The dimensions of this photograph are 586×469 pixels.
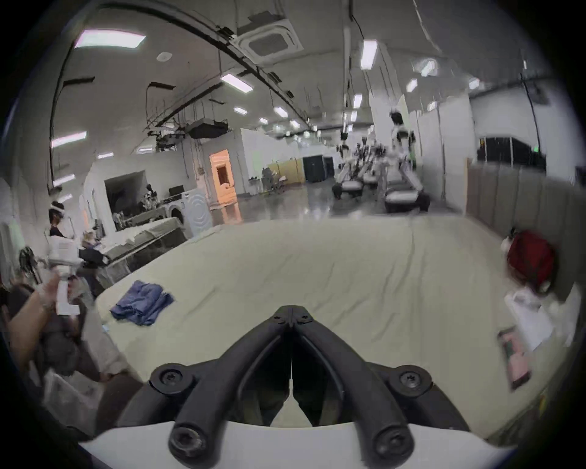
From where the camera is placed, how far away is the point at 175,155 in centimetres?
619.3

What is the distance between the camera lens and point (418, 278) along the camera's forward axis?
1.392 ft

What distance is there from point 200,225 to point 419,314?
3084mm

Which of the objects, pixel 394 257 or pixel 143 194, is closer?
pixel 394 257

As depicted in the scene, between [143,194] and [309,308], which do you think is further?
[143,194]

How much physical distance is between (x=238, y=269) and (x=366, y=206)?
2956 millimetres

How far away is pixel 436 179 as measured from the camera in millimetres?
2538

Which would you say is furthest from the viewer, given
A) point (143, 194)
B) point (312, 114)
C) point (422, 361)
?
point (312, 114)

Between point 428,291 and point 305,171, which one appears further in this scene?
point 305,171

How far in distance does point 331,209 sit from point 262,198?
3644 mm

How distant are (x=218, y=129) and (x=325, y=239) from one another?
7.513 meters

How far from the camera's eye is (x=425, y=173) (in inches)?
116.29

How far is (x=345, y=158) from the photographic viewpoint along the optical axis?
3.434 meters

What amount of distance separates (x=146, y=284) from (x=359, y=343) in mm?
717

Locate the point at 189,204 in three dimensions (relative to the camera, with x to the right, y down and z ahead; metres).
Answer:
(-1.686, -0.501, 2.484)

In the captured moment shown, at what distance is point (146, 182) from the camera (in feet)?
16.843

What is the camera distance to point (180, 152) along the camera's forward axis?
6432 mm

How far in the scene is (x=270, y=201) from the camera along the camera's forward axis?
5.267 metres

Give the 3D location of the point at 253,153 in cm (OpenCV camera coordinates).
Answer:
(-176.7, -360.1, 698.0)

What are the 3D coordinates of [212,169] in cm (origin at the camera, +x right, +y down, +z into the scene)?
(-373.4, -300.3, 711.9)

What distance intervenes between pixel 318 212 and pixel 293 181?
5.114 m

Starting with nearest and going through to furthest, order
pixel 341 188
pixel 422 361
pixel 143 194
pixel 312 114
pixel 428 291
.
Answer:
pixel 422 361, pixel 428 291, pixel 341 188, pixel 143 194, pixel 312 114

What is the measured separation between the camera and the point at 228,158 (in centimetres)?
693.0
